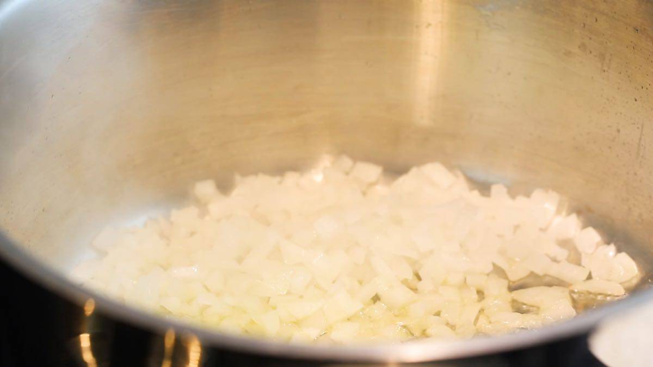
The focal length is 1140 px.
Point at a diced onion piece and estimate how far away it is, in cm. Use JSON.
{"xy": [599, 287], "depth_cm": 32.7}
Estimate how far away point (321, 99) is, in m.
0.366
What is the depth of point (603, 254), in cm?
34.0
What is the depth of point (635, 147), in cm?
33.9
